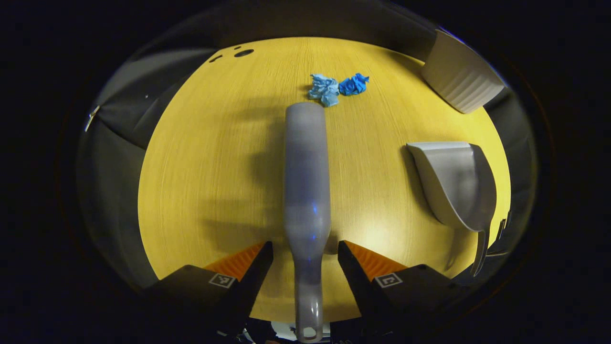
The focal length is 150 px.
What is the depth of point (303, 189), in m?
0.12
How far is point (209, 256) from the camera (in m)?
0.14
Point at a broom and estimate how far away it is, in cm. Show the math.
Location: (306, 191)
Edge pixels: (283, 223), (330, 223)
Size in the image = 330 − 283 = 47 px
Actual size ≈ 3.7 cm
Depth = focal length × actual size ÷ size in the image = 150 × 3.7 ÷ 47 = 11.8 cm
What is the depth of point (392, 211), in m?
0.15
